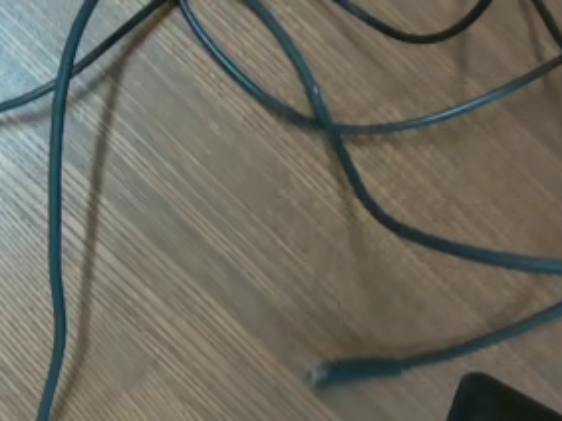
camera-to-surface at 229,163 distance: 10.2 inches
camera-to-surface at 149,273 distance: 9.7 inches
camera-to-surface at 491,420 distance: 3.7 inches
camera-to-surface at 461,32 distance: 11.5 inches
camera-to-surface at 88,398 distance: 9.2 inches
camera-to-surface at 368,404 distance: 10.4 inches
